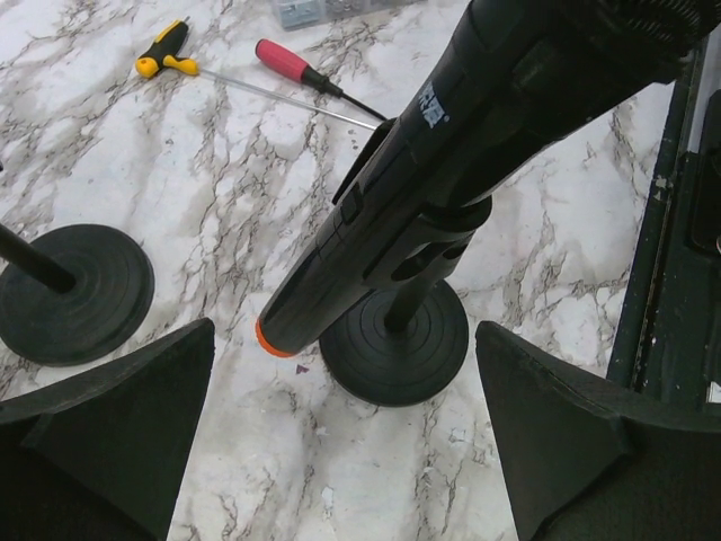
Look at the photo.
Would a small pan to the left move the yellow-and-black screwdriver at (161, 56) closer to the edge of the picture? no
If someone meant to list the yellow-and-black screwdriver at (161, 56) and the red-handled screwdriver at (274, 55) from left to right but mistakenly went right to left, which would they name first, the red-handled screwdriver at (274, 55) or the yellow-and-black screwdriver at (161, 56)? the red-handled screwdriver
With focus locked on the black microphone, does the red-handled screwdriver at (274, 55) sit behind the focus or in front of the focus? behind the focus
With one ping from a sonar on the camera, would it pick up the echo off the black microphone after the one off the yellow-and-black screwdriver at (161, 56)? no
In the camera image, which way should you not move to go from the black microphone toward the red-handled screwdriver at (274, 55), left or right? right
Taking max over x of the image's centre point and the black microphone, which would be picked, the object or the centre? the object
